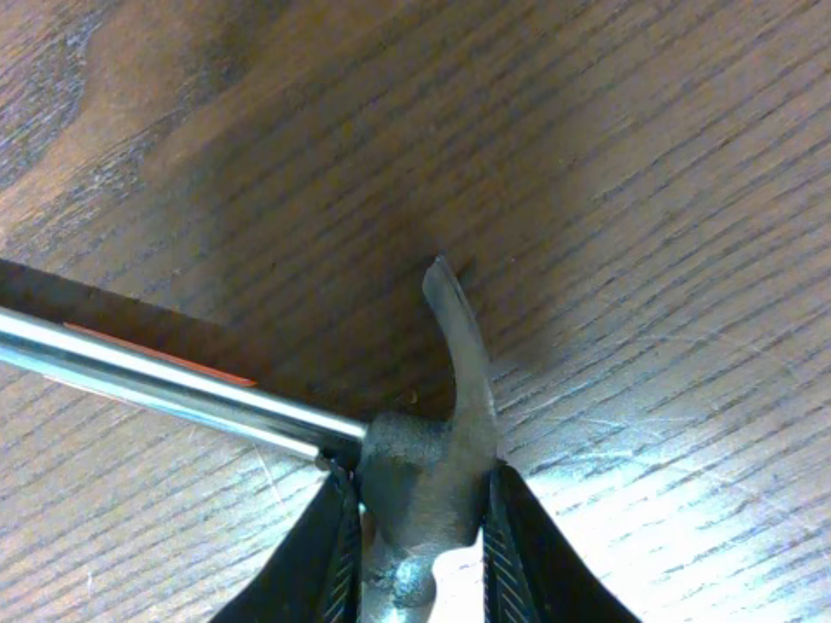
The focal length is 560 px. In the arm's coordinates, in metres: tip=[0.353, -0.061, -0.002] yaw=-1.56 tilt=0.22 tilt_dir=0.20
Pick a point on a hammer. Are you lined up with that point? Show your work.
Hammer: pixel (470, 416)
Spot straight below the gripper: (414, 515)
Gap right in the image ~ 0.009 m
Gap up in the image ~ 0.017 m
Image right, in the arm's axes = (cos(yaw), sin(yaw)) = (cos(-1.56), sin(-1.56)) = (0.011, -1.000)
Image up, in the arm's axes = (-sin(yaw), cos(yaw)) = (1.000, 0.011)
Move = gap right * image right + gap up * image up = 0.009 * (0.011, -1.000) + 0.017 * (1.000, 0.011) = (0.017, -0.009) m
Goal = tip + move = (0.353, -0.061) + (0.017, -0.009) = (0.370, -0.070) m
Distance to move = sqrt(0.017**2 + (-0.009)**2) = 0.019 m
Lined up (within 0.02 m)? 0.019 < 0.02, so yes
